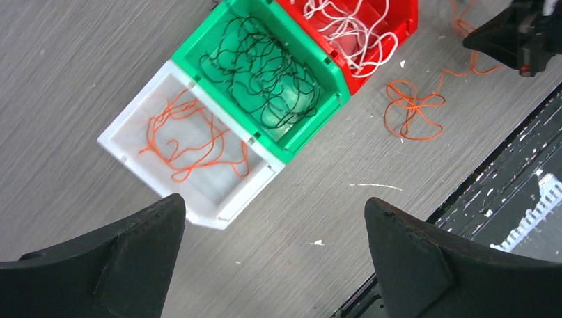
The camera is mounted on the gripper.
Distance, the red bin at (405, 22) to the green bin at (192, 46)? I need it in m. 0.252
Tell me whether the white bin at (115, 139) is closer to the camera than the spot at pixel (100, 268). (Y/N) N
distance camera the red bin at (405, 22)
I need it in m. 0.363
